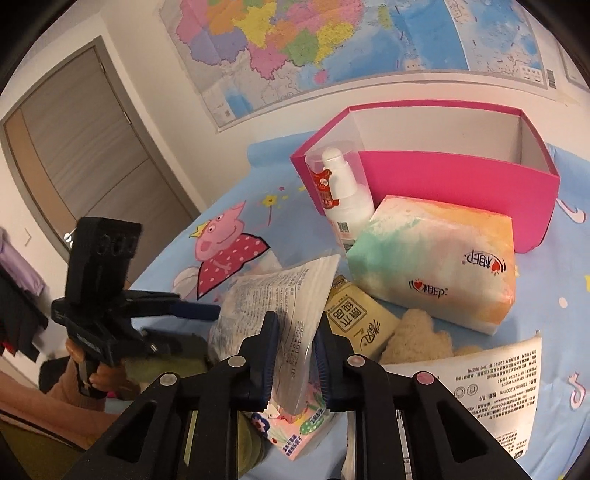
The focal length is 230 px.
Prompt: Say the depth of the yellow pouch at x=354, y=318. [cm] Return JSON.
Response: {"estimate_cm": 16}

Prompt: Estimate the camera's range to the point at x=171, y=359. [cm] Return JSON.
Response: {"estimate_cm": 14}

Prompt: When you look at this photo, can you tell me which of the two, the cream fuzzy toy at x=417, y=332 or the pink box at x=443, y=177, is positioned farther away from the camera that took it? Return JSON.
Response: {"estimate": "pink box"}

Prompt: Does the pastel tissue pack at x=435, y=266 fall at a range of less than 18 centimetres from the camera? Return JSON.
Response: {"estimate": true}

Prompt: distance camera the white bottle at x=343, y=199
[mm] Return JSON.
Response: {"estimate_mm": 171}

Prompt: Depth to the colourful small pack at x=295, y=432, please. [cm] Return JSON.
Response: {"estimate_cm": 11}

